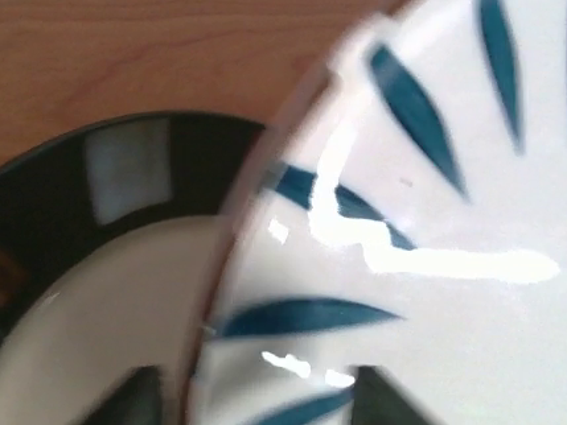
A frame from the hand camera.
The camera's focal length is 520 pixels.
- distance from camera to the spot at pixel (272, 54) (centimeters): 22.5
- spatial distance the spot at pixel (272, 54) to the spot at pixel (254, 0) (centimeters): 2.5
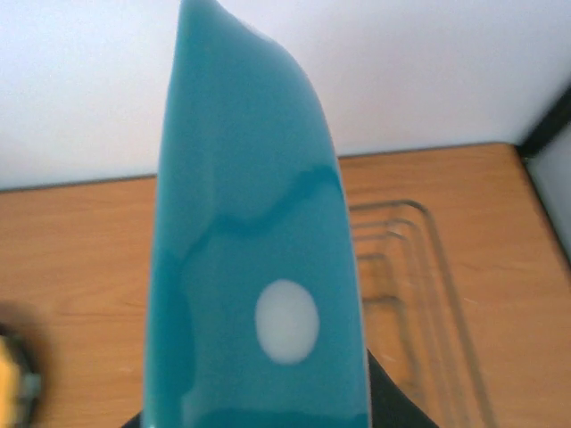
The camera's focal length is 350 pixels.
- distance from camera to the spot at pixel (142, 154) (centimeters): 52.4
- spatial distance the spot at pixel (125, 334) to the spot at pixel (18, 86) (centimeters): 32.6
